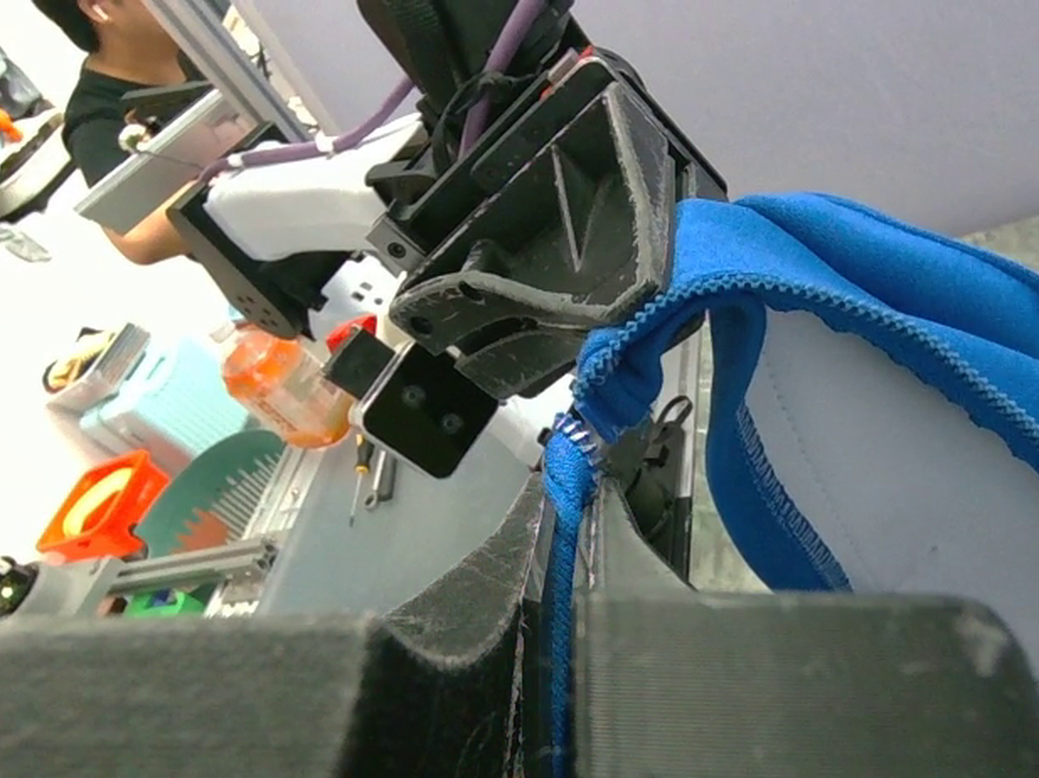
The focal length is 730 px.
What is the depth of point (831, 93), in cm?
62.8
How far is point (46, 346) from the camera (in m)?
2.414
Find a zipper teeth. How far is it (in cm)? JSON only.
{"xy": [603, 361], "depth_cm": 13.6}
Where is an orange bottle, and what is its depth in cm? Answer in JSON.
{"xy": [277, 383], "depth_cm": 84.8}
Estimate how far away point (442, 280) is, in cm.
21.3
